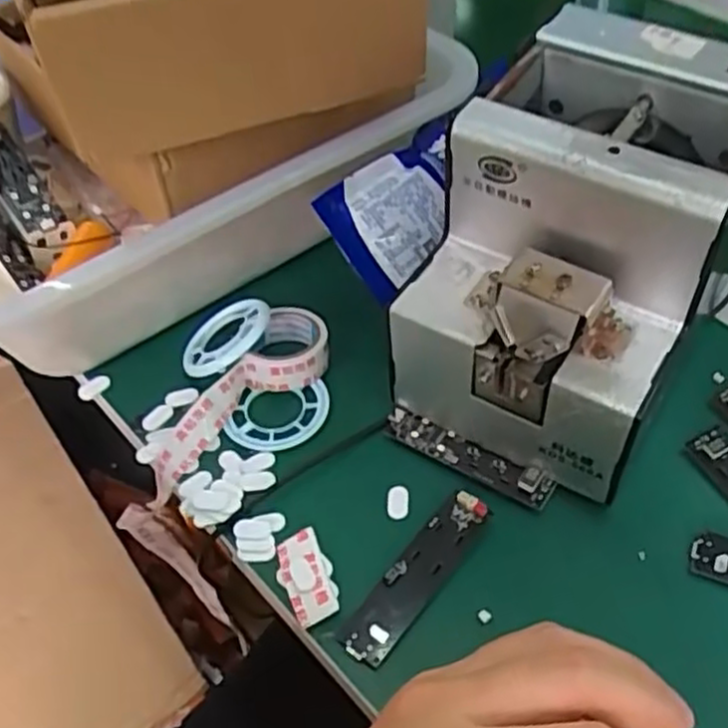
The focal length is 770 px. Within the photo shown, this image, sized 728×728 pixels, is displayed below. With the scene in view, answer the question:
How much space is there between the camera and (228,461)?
1.316 feet

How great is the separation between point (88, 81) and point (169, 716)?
47.0 centimetres

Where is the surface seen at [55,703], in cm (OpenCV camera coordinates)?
(-25.3, 28.0, 64.3)

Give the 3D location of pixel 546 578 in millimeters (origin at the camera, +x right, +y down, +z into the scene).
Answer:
(84, 99, 346)

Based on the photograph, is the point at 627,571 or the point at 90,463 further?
the point at 90,463

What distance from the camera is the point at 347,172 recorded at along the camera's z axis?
1.418 ft

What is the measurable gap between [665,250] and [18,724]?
0.62 m

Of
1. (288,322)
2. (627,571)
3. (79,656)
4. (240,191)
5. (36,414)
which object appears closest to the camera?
(627,571)

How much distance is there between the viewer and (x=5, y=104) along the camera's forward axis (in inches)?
19.51

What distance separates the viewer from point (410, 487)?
38.5cm

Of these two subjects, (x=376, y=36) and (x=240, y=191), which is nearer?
(x=240, y=191)

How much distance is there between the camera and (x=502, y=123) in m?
0.33

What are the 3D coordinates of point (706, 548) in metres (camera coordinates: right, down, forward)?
(0.161, 0.087, 0.349)

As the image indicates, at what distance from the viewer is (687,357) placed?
0.43m

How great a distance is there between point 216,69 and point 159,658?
0.46 meters

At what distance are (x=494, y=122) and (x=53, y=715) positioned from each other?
58.5 cm

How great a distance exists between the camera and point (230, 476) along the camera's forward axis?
0.39 meters

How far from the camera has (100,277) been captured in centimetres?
38.1

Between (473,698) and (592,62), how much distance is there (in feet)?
0.96

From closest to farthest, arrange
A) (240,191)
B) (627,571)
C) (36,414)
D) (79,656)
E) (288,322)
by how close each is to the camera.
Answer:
(627,571) < (240,191) < (288,322) < (79,656) < (36,414)

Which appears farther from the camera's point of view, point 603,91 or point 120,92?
point 120,92

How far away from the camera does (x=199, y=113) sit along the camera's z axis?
1.721ft

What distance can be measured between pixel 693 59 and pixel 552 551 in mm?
237
